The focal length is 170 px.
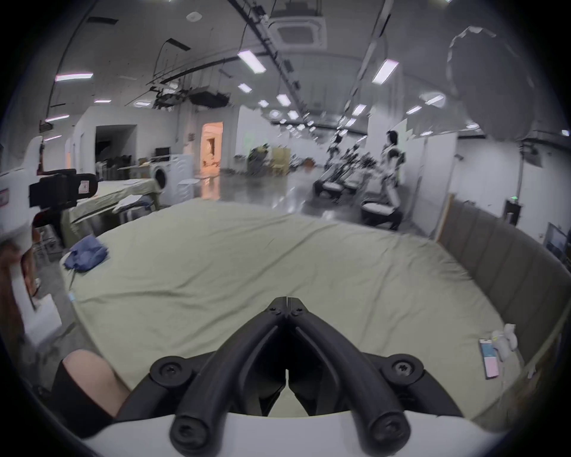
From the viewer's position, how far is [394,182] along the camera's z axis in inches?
89.65

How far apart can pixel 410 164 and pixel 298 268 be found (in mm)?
3977

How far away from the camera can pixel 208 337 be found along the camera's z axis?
29.0 cm

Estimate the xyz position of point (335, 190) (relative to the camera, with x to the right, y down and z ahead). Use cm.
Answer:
(118.8, -90.5, 384.3)

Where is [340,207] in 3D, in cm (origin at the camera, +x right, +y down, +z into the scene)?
(117.2, -44.8, 344.2)

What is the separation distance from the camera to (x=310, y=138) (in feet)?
23.821

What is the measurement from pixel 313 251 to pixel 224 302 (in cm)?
41.8

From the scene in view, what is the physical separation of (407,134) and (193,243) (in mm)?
4835

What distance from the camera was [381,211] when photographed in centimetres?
233.1

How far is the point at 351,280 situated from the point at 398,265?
0.969ft

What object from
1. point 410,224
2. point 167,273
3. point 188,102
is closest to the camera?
point 167,273

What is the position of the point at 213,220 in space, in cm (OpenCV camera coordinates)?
(-39.9, -4.7, 89.1)

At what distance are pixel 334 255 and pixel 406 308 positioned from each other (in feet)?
1.164

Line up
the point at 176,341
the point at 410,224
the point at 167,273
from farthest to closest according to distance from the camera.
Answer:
the point at 410,224
the point at 167,273
the point at 176,341

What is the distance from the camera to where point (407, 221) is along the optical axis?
3016mm

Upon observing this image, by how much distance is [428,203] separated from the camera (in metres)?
2.277

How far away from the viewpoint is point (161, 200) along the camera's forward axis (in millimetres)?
2413

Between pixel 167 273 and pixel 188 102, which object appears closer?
pixel 167 273

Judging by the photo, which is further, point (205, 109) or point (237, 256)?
point (205, 109)

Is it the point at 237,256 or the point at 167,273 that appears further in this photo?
the point at 237,256

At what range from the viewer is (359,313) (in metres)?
0.397

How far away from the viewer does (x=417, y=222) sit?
2.631m

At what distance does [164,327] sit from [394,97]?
7511mm
